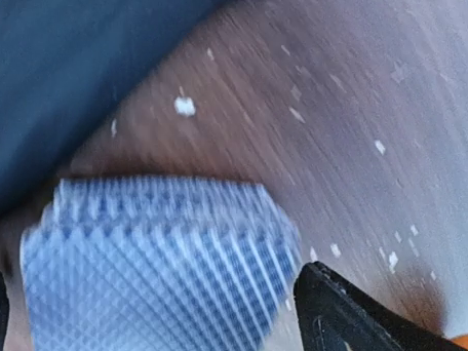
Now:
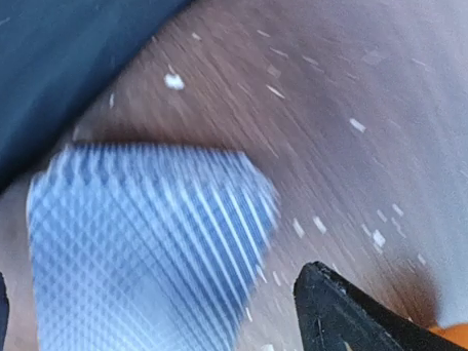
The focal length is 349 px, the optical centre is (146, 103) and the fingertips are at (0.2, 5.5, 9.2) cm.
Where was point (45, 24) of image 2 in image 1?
[35, 45]
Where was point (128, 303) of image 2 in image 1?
[134, 346]
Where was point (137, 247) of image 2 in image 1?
[143, 295]
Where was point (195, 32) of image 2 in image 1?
[210, 49]
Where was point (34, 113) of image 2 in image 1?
[25, 151]
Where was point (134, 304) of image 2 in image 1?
[140, 346]
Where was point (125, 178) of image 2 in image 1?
[132, 227]
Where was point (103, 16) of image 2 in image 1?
[103, 35]
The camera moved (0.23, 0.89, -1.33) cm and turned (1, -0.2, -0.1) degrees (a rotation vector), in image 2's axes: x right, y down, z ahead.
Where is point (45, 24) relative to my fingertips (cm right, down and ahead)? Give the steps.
Same point in image 1: (35, 45)
Lens distortion: small
Corrected for the turn = (35, 45) rotated by (-1, 0.2, 0.1) degrees = (37, 51)
Shift in y = 51 - 24 = 27 px
Pixels from centre = 51 - 103 = -52 px
Depth = (focal length * move down - pixels from centre * move ahead) / shift = (349 * 0.89 - (-52) * (-1.33)) / 27 = (310.61 - 69.16) / 27 = 241.45 / 27 = 8.9 cm
Right of the camera = (x - centre x) * depth / focal length = (45 - 146) * 8.9 / 349 = -2.6 cm
Down from the camera = (y - centre y) * depth / focal length = (24 - 103) * 8.9 / 349 = -2.0 cm
Offset = (right, down, depth) - fingertips = (-2.6, -2.0, 8.9) - (0.2, 5.5, 9.2) = (-2.8, -7.5, -0.3) cm
Between the fingers? no
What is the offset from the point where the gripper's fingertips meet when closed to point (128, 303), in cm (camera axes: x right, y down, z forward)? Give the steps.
Same point in image 1: (134, 346)
Lens distortion: too large to triangulate
Depth by eye: about 8.2 cm
Right of the camera: about -0.5 cm
Down from the camera: about 5.3 cm
Offset = (right, down, depth) - fingertips = (-0.5, 5.3, 8.2) - (0.2, 5.5, 9.2) = (-0.7, -0.2, -1.0) cm
Between the fingers? yes
